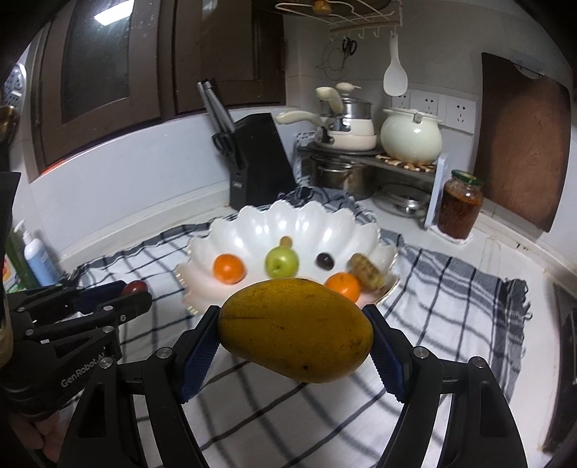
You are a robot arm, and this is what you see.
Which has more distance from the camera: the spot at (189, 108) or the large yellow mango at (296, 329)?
the spot at (189, 108)

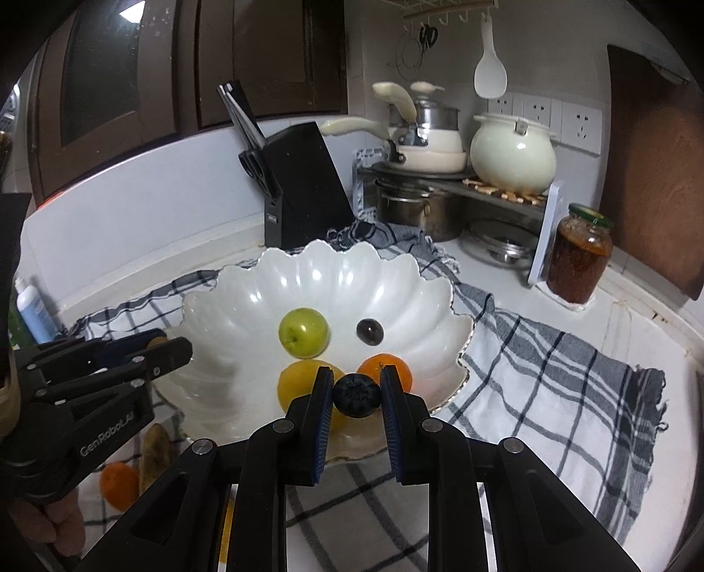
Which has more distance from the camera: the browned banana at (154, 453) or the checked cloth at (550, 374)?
the checked cloth

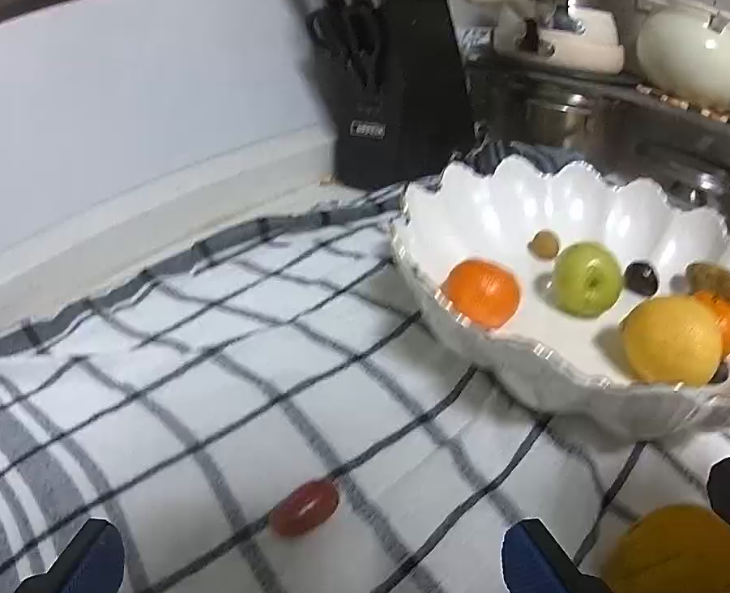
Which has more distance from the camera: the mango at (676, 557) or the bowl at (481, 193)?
the bowl

